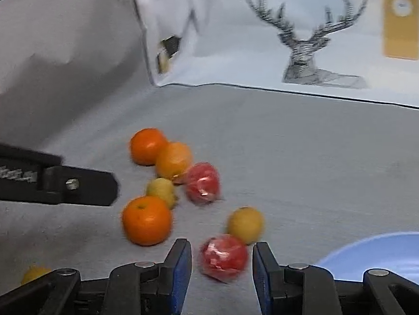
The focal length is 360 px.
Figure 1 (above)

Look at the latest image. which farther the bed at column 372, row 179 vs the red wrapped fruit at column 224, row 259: the bed
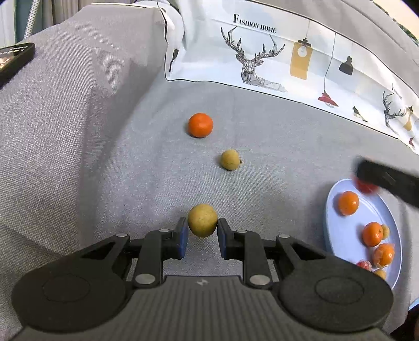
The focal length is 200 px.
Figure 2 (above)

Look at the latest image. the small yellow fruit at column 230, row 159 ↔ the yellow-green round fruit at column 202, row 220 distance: 0.12 m
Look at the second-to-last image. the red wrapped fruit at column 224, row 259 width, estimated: 0.03 m
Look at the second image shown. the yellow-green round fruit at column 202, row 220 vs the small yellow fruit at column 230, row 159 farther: the small yellow fruit
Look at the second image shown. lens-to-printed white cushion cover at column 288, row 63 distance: 0.46 m
